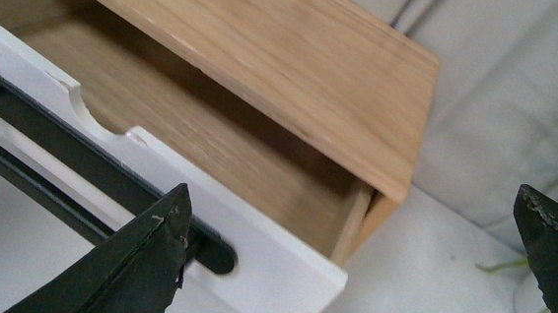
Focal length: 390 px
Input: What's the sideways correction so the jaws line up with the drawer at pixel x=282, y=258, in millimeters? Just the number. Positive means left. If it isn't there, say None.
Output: +24
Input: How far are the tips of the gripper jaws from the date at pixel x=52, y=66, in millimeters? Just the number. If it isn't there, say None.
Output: None
